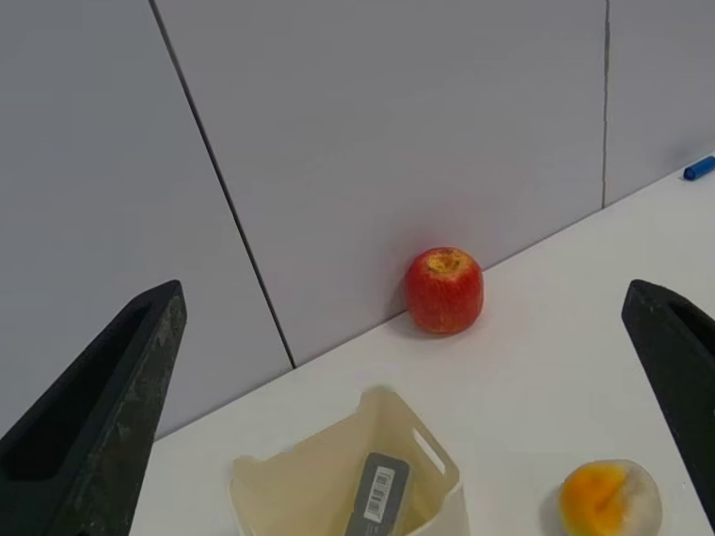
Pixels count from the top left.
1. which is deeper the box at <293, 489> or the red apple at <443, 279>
red apple
